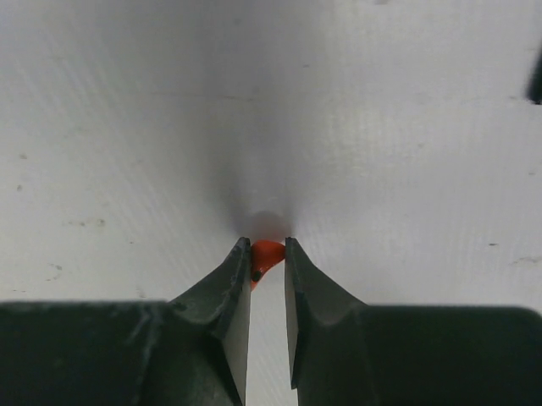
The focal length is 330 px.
Which of pixel column 107, row 85 and the small orange earbud near column 268, row 255 is at the front, depth-wise?
Pixel column 107, row 85.
Which of pixel column 204, row 312 and pixel column 332, row 158 is at the front, depth-wise?
Pixel column 204, row 312.
Which of pixel column 489, row 17 and pixel column 384, row 172 is at the front, depth-wise?
Pixel column 489, row 17.
Which of pixel column 362, row 169 and pixel column 435, row 261 is at the front, depth-wise?
Pixel column 362, row 169.
